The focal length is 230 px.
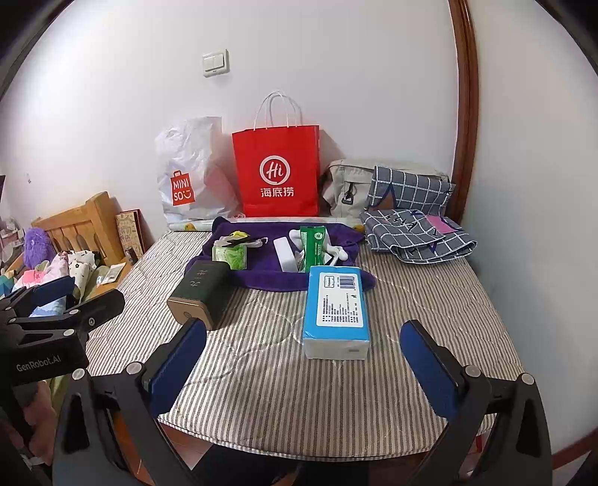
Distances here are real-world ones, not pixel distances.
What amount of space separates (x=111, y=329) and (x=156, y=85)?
0.81 meters

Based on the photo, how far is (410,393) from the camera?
25.8 centimetres

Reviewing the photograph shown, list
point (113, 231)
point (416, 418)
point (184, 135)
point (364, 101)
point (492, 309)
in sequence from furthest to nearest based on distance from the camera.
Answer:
1. point (113, 231)
2. point (364, 101)
3. point (184, 135)
4. point (492, 309)
5. point (416, 418)

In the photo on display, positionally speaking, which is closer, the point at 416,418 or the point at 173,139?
the point at 416,418

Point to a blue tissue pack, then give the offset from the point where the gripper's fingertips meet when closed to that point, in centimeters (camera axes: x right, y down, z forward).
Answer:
[336, 306], offset (4.7, 4.0, 20.0)

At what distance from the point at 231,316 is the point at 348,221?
38.0 centimetres

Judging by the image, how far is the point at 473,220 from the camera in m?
0.61

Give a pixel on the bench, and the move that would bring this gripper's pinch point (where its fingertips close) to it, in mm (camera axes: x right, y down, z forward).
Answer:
[429,299], offset (250, 54, 277)

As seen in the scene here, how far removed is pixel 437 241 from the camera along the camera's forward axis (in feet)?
1.63

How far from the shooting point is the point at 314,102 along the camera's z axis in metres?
0.59

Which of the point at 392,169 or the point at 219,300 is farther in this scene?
the point at 392,169

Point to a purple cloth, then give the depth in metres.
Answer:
[269,276], 0.433 metres

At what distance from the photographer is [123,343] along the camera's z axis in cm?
32.1

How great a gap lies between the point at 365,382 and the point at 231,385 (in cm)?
19.4

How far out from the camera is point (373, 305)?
405 millimetres

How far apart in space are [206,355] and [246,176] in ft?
1.61

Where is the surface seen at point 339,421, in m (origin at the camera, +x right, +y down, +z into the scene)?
(0.046, 0.217, 0.238)

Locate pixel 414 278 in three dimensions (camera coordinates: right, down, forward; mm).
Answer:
(241, 54, 458)

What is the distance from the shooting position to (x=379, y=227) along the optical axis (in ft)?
1.68

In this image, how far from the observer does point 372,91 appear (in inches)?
21.58
